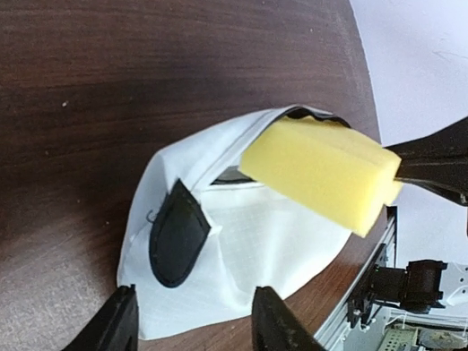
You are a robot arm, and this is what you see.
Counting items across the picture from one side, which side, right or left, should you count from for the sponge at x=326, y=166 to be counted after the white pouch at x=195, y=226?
left
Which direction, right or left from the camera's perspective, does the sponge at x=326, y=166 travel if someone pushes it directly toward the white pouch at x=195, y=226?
left
